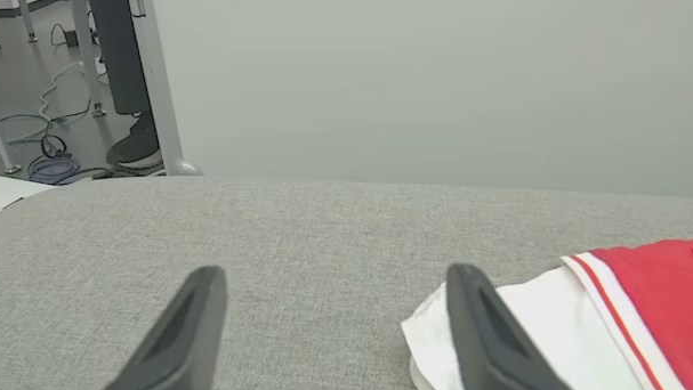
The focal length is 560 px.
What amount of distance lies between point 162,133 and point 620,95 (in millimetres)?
518

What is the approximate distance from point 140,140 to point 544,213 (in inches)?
42.27

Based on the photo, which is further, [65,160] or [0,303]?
[65,160]

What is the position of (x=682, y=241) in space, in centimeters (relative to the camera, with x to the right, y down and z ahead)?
(17.9, 2.5, 30.4)

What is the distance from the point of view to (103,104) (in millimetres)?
1621

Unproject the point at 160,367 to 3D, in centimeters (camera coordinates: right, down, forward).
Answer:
(-2.6, 2.5, 7.6)

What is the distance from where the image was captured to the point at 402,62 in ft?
1.963

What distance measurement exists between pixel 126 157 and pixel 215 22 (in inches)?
28.12

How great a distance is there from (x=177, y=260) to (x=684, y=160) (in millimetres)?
541

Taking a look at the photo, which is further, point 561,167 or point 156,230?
point 561,167

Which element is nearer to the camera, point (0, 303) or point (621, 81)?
point (0, 303)

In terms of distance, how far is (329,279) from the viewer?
0.962 ft

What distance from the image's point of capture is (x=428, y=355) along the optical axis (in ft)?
0.728

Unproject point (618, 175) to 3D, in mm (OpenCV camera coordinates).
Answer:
(294, -21, 623)

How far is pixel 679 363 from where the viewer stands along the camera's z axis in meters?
0.229

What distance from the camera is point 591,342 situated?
243 millimetres

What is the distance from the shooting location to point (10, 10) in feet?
7.897

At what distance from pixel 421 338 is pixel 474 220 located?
138 millimetres

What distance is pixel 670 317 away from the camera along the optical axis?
0.253 metres

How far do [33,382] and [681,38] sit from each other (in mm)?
595

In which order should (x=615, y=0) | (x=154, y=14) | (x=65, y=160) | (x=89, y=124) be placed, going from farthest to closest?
(x=89, y=124), (x=65, y=160), (x=154, y=14), (x=615, y=0)

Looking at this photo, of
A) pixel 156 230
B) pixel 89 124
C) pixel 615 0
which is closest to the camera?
pixel 156 230

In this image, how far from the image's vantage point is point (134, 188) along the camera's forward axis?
0.419 m
